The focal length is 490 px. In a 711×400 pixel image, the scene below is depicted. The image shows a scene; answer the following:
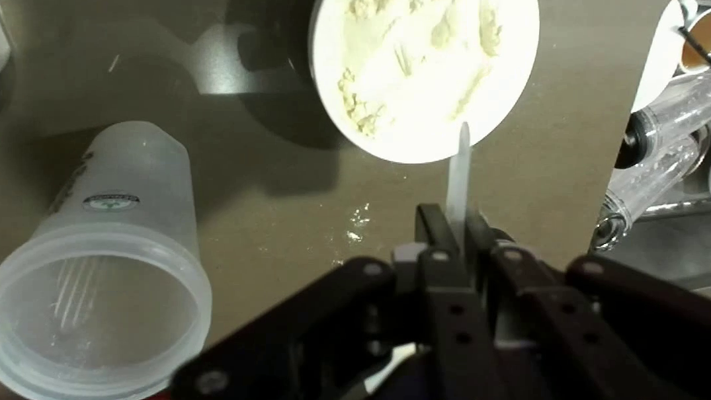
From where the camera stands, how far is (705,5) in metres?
0.61

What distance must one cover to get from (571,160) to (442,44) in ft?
0.79

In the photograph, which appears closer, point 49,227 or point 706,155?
point 49,227

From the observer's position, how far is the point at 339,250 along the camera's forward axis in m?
0.47

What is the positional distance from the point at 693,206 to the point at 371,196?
2.387 ft

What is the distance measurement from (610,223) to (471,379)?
2.188 ft

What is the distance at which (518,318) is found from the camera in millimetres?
107

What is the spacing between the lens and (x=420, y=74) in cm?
34.7

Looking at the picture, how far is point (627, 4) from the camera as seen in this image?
0.43 metres

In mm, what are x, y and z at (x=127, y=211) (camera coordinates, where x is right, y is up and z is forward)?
(-106, -5, 229)

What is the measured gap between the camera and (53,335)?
0.808ft

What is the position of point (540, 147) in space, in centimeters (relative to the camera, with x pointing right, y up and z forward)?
(18.5, 5.3, 48.2)

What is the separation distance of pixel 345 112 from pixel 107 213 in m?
0.17

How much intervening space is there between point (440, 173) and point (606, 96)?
0.610 ft

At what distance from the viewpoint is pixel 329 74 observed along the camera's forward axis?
315 mm

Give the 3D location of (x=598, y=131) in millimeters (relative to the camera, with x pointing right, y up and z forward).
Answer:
(251, 70, 494)

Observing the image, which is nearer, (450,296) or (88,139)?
(450,296)

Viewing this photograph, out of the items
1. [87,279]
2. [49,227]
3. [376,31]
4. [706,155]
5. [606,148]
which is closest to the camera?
[49,227]

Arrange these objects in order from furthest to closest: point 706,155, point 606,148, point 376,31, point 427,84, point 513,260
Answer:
1. point 706,155
2. point 606,148
3. point 427,84
4. point 376,31
5. point 513,260

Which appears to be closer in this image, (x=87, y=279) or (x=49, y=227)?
(x=49, y=227)

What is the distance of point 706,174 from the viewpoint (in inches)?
32.69

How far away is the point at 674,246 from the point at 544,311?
3.216 feet

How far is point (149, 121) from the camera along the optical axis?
14.14 inches
